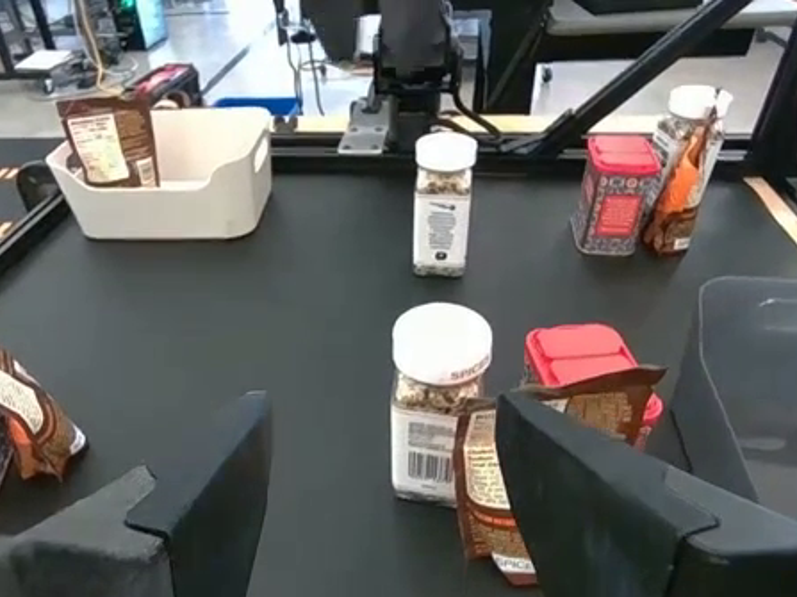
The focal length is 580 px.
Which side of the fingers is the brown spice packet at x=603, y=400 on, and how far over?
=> Probably 9.9 cm right.
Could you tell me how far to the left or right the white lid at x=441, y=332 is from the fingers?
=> Around 4.1 cm right.
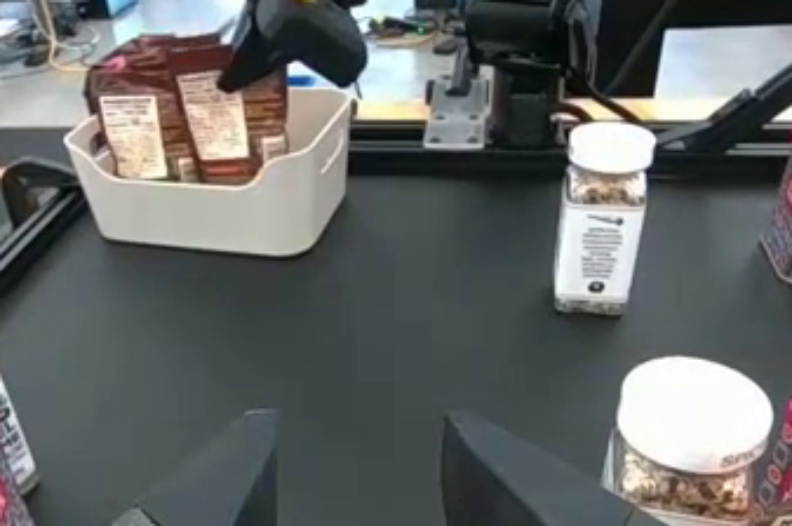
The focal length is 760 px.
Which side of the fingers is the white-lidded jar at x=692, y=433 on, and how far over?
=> Probably 11.6 cm right.
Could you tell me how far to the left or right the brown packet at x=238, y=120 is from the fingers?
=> Around 4.6 cm left.
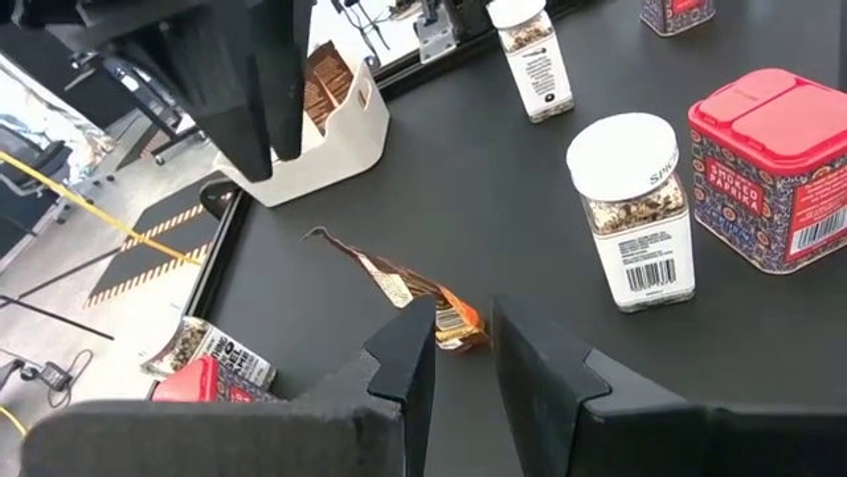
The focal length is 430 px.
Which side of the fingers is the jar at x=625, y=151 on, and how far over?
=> Probably 7.6 cm right.
